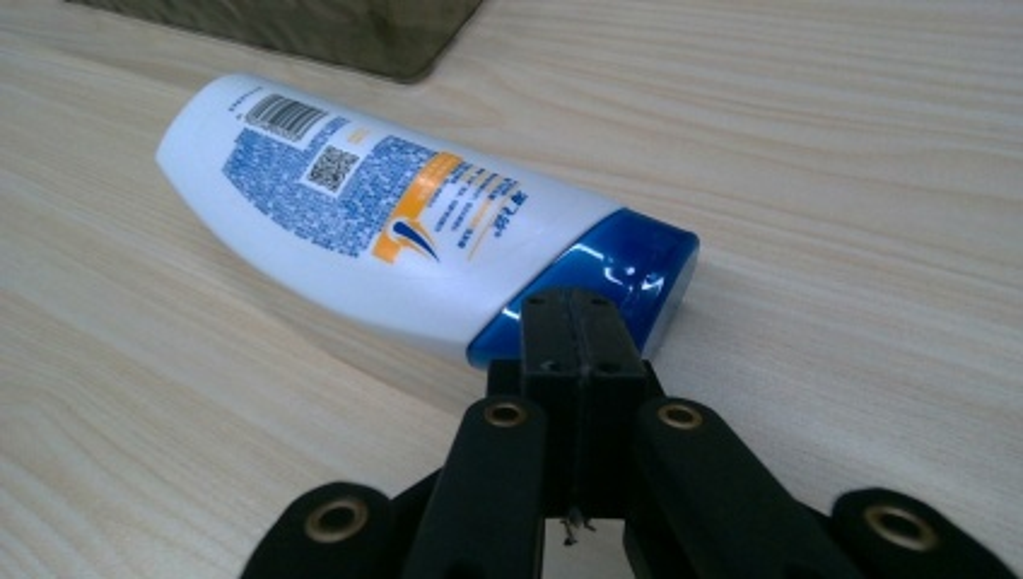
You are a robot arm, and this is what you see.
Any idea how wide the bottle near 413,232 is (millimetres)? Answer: 55
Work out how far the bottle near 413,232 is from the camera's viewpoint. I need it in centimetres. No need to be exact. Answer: 13
